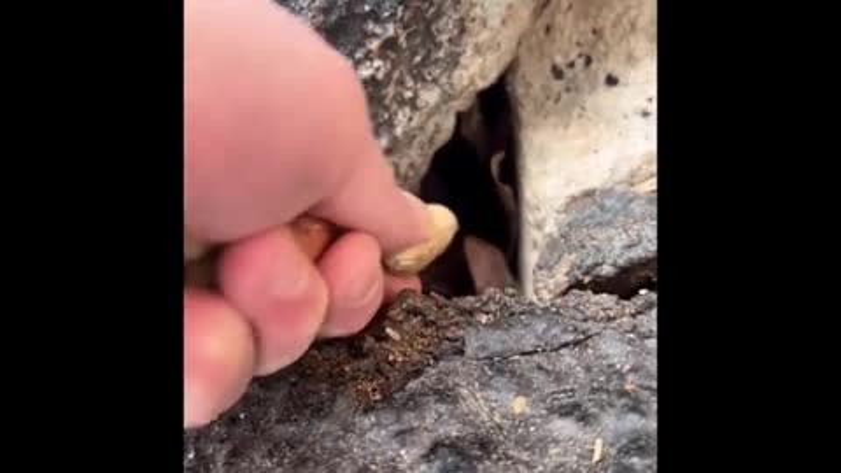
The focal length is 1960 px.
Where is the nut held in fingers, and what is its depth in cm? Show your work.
Pixel: (428, 247)
Edge pixels: (396, 274), (452, 214)
Size in the image = sqrt((452 - 396)^2 + (274 - 214)^2) = 82 px
True size: about 2.5 cm
Distance from the camera = focal length * true size / size in the image = 1960 * 2.5 / 82 = 59.8 cm
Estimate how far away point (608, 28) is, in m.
0.691
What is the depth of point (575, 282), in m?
0.633
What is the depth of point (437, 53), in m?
0.664
